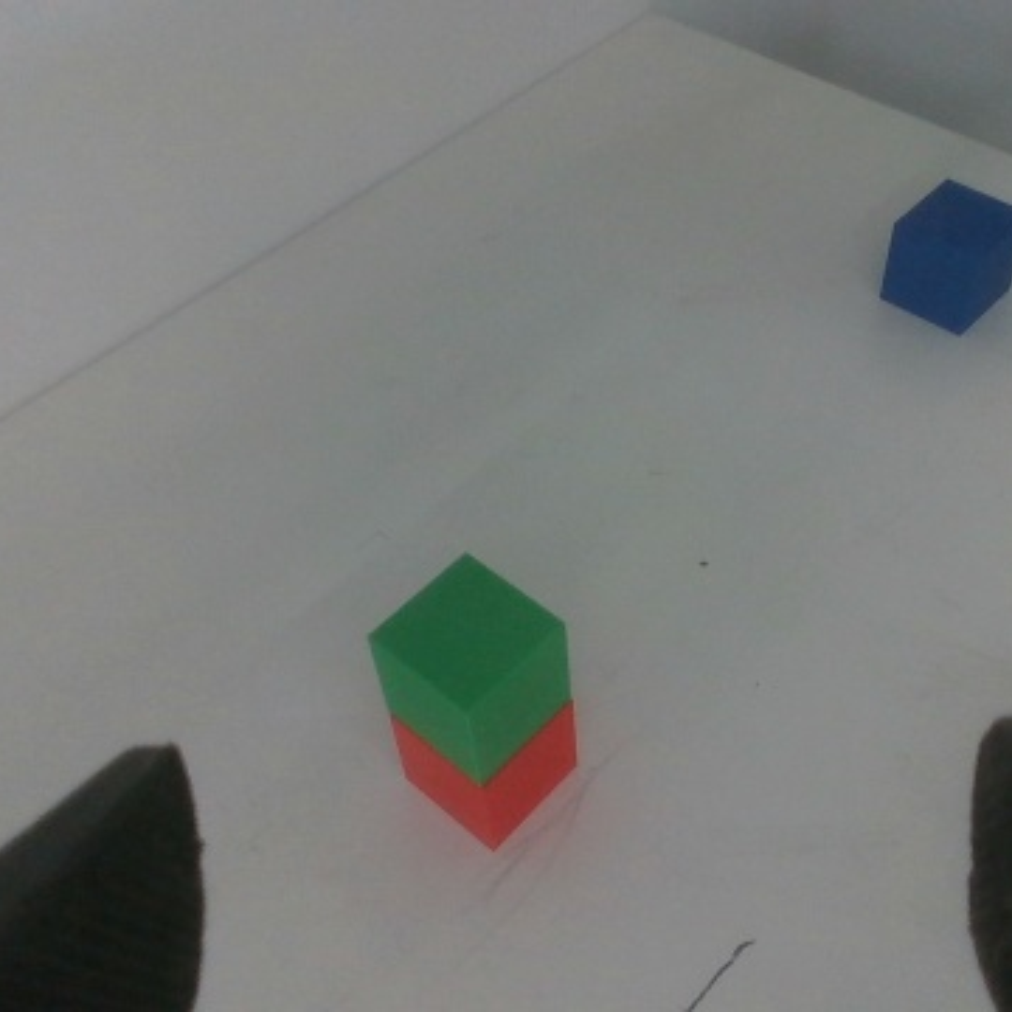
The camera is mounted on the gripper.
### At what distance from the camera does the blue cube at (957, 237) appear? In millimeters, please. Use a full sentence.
The blue cube at (957, 237) appears at a camera distance of 659 mm.

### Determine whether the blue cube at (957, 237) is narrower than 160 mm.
Yep.

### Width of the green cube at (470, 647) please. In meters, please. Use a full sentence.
Measured across, the green cube at (470, 647) comes to 0.069 m.

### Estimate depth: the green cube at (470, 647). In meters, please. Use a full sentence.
The depth of the green cube at (470, 647) is 0.446 m.

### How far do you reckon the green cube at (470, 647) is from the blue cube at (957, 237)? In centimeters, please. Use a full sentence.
As the crow flies, the green cube at (470, 647) to the blue cube at (957, 237) is 37.0 cm.

